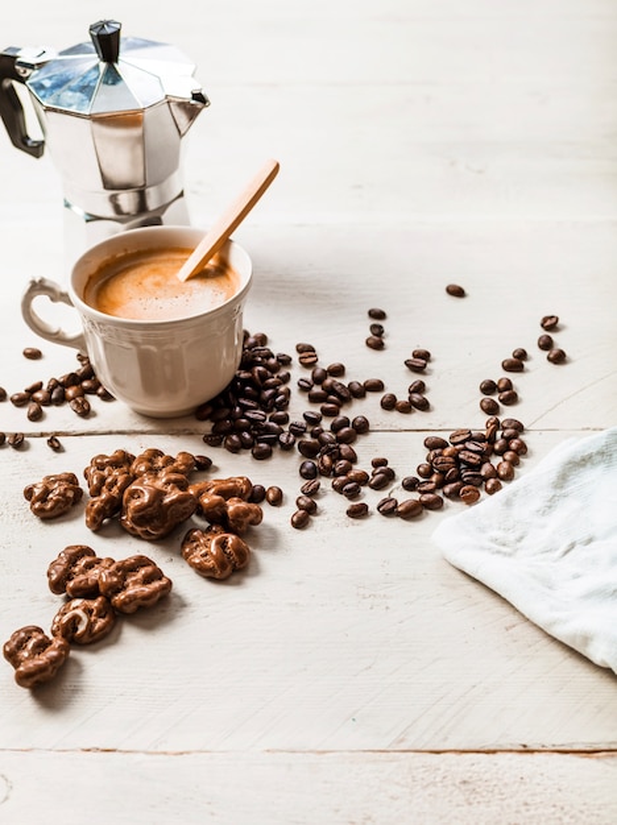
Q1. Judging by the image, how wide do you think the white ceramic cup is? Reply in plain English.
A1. To grasp the white ceramic cup, the gripper must open about 9.2 centimetres.

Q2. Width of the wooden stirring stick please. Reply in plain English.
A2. Side to side, the width of the wooden stirring stick is about 1.0 centimetres.

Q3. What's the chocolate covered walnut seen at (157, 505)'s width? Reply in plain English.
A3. To fit around the chocolate covered walnut seen at (157, 505), the fingers should spread 3.6 centimetres.

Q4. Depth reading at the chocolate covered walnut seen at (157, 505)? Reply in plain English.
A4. The chocolate covered walnut seen at (157, 505) appears at a camera distance of 69.1 centimetres.

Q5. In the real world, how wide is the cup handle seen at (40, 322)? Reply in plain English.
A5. The width across the cup handle seen at (40, 322) works out to 2.5 centimetres.

